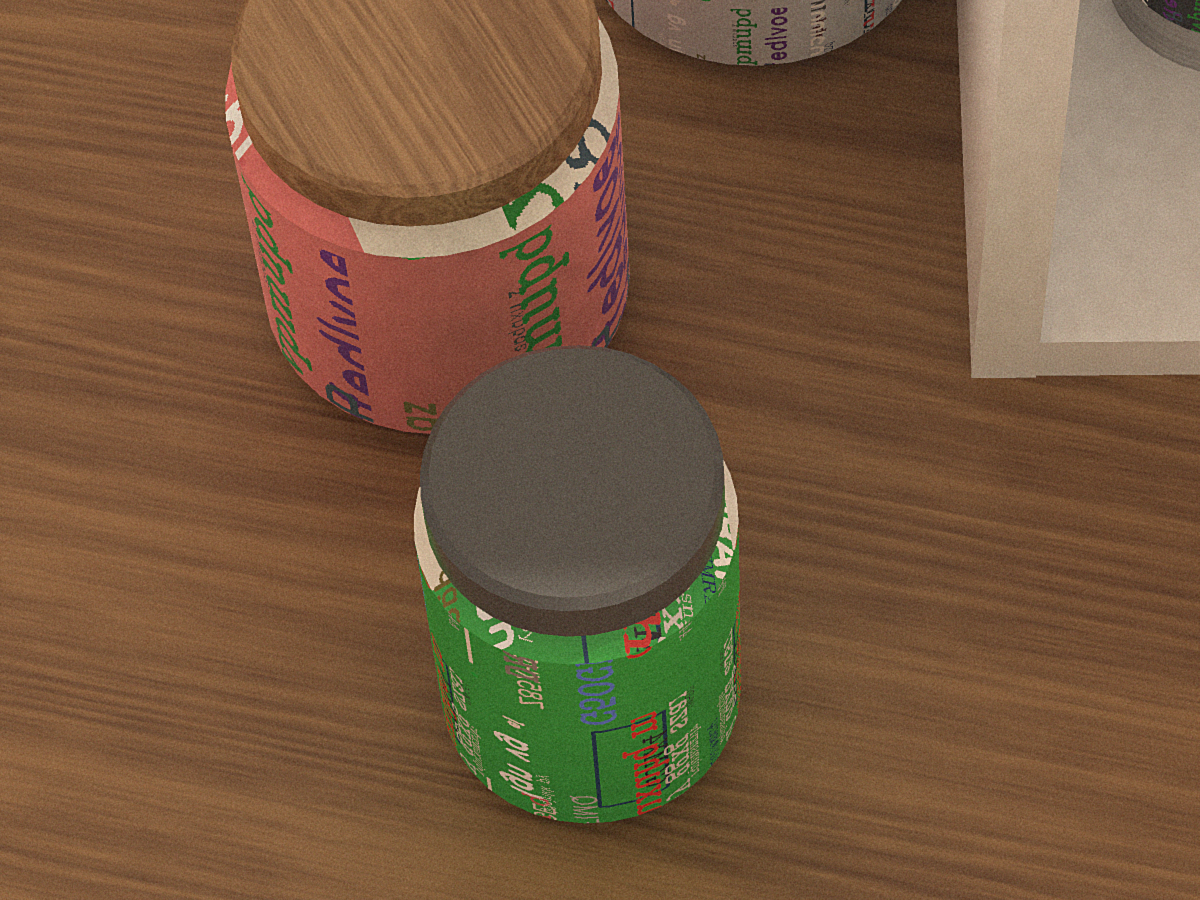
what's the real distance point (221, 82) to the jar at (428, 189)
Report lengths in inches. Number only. 6.1
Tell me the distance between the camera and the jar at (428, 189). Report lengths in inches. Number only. 32.0
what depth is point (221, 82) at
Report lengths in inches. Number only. 37.5
